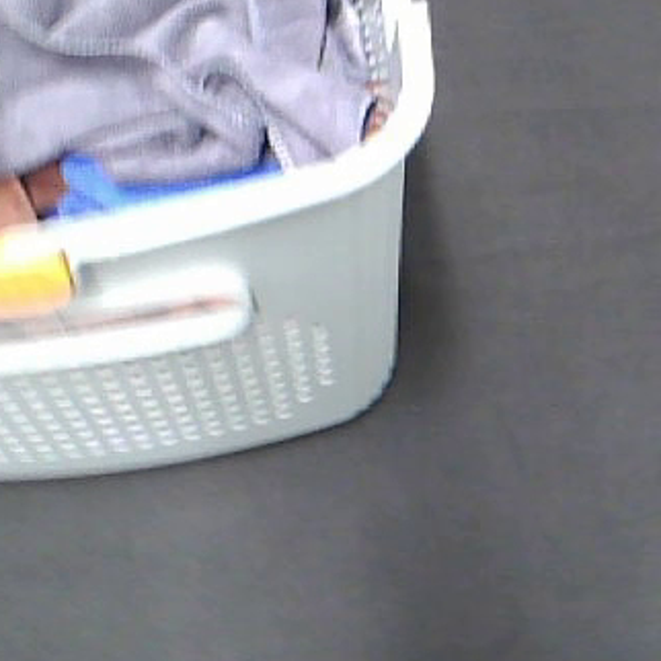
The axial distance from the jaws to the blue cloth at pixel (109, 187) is 14.6 in.
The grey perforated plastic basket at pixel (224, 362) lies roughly 10.5 in from the fingertips.
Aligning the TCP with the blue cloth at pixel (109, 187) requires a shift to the left.
